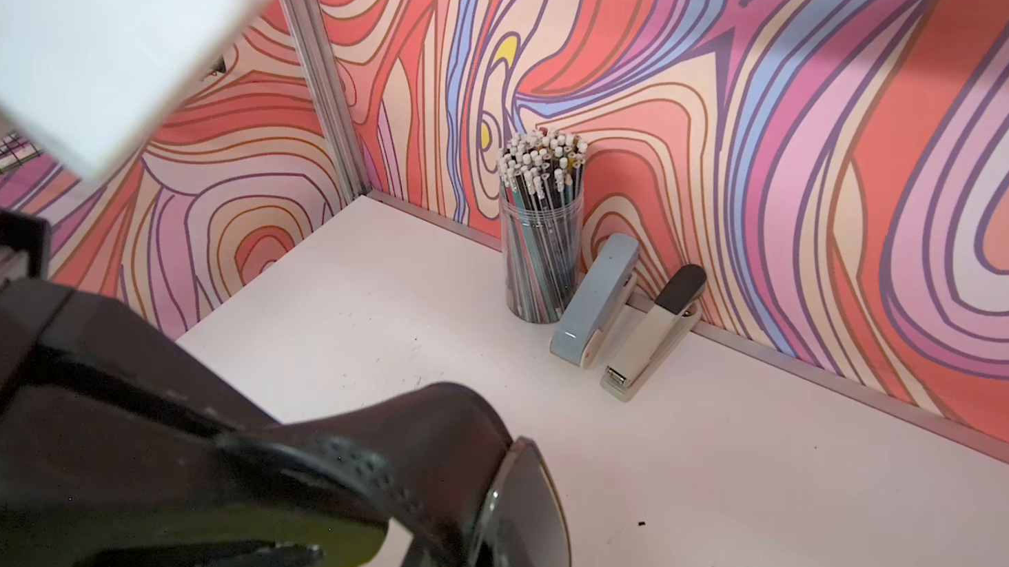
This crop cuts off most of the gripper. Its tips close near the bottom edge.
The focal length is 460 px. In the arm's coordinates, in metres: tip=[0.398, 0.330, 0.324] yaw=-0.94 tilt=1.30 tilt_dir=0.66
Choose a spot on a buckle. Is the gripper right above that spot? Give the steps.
Buckle: pixel (538, 516)
Spot straight below the gripper: (474, 547)
Gap right in the picture ≈ 0.014 m
Gap up in the picture ≈ 0.014 m
Picture right, in the arm's axes = (cos(yaw), sin(yaw)) = (cos(-0.94), sin(-0.94)) = (0.590, -0.808)
Picture up, in the arm's axes = (-sin(yaw), cos(yaw)) = (0.808, 0.590)
Move = gap right × picture right + gap up × picture up = 0.014 × (0.590, -0.808) + 0.014 × (0.808, 0.590) = (0.020, -0.003) m
Goal = tip + move = (0.398, 0.330) + (0.020, -0.003) = (0.418, 0.327) m
Length of the move = √(0.020² + (-0.003)²) = 0.02022 m
Lined up (within 0.02 m)? 0.02022 ≥ 0.02, so no
